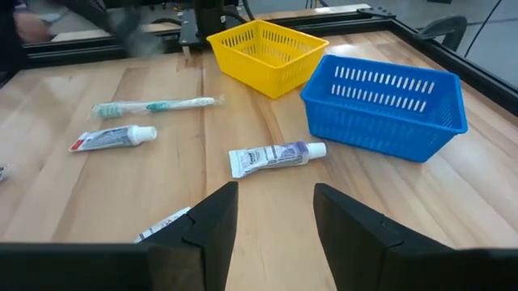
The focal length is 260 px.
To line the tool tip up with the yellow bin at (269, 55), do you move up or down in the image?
Up.

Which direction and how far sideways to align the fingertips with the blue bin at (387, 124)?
115 millimetres to the right.

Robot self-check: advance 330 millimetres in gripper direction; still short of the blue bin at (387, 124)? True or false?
False.

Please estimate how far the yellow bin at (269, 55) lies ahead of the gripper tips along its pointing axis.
386 millimetres.

